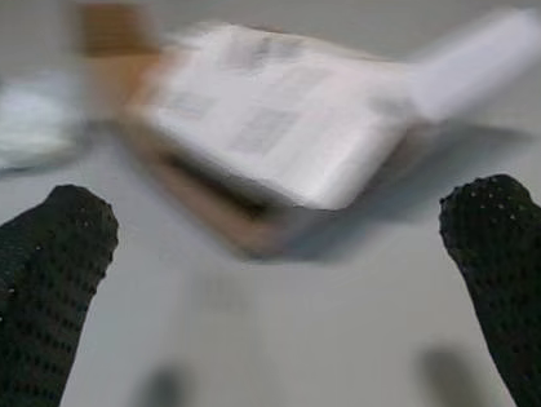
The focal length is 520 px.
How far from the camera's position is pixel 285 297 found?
0.566 ft

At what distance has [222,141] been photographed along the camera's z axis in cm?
19.5

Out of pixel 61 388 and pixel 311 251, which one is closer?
pixel 61 388

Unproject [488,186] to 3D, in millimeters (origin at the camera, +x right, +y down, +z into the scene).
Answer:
(38, -3, 94)

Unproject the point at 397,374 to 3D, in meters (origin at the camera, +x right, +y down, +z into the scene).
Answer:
(0.034, 0.046, 0.146)

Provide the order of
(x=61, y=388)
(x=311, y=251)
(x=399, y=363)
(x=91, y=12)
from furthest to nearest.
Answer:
(x=91, y=12) → (x=311, y=251) → (x=399, y=363) → (x=61, y=388)

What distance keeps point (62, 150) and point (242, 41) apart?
9.9 cm

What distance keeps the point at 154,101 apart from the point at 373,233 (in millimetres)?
106

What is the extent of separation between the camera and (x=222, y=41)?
0.757ft

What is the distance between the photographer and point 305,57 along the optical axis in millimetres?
214

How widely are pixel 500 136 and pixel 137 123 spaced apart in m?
0.171

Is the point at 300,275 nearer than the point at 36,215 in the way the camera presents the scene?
No

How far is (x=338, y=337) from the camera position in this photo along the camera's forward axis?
6.19 inches

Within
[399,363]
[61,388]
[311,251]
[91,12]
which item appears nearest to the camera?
[61,388]

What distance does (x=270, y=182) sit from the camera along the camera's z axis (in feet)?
0.572

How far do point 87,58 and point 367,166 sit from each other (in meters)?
0.164

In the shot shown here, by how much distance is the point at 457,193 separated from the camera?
0.100 m

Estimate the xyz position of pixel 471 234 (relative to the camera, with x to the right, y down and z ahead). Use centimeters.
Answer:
(3.6, 0.5, 9.6)

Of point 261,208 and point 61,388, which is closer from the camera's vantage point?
point 61,388

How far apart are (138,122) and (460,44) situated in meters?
0.145

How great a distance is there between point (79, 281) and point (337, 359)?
3.49 inches

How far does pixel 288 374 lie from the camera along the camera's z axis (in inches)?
5.83

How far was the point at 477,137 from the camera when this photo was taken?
249 mm
